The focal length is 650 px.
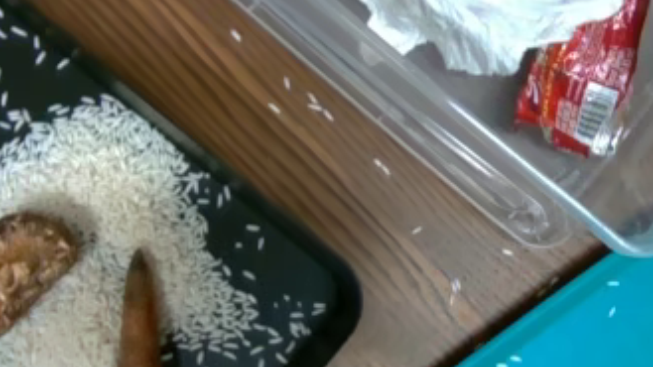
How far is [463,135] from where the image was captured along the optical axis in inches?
13.14

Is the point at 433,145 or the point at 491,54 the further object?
the point at 433,145

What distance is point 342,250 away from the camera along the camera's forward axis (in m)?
0.34

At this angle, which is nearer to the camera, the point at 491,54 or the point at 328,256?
the point at 491,54

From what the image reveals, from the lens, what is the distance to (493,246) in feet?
1.11

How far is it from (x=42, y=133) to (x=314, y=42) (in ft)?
0.45

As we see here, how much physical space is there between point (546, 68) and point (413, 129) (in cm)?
7.4

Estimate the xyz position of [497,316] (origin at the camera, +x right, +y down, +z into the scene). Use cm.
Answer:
(9.2, 7.1, 33.5)

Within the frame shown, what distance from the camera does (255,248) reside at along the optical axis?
1.084 feet

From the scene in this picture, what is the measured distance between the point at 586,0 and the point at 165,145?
0.712 feet

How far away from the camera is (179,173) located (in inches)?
13.07

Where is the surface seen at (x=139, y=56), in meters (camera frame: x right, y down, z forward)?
(-0.089, -0.062, 0.338)

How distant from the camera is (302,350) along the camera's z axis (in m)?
0.33

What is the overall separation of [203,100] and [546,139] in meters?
0.17

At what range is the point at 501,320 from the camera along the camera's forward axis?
335 millimetres

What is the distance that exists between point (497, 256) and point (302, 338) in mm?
111

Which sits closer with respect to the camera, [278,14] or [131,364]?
[131,364]

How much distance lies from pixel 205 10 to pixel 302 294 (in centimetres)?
15.0

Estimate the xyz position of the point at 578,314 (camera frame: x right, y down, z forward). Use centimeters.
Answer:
(13.8, 7.2, 33.4)

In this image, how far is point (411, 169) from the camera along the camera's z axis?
33.9 centimetres

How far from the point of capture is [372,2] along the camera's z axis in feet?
1.08
